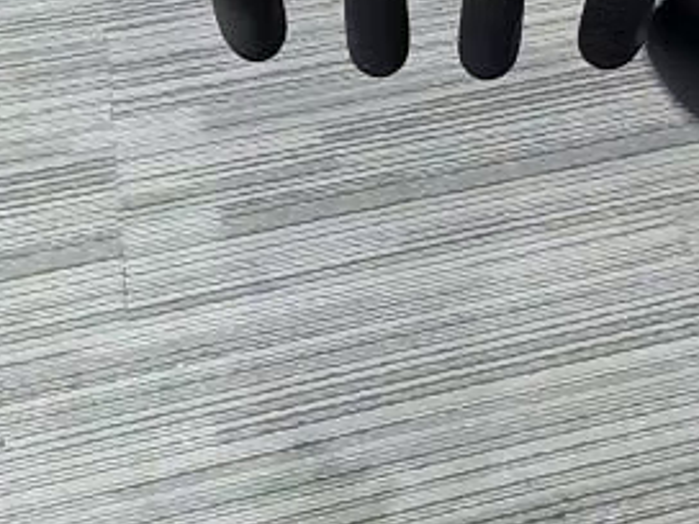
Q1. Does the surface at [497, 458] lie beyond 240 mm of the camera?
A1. Yep

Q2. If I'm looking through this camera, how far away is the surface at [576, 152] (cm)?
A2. 66.3 cm

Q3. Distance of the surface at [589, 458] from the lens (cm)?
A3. 56.6 cm

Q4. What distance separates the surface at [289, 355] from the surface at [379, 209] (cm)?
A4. 13.8 cm

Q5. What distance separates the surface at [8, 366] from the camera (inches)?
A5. 26.0 in

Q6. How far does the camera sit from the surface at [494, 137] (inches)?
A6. 26.7 in

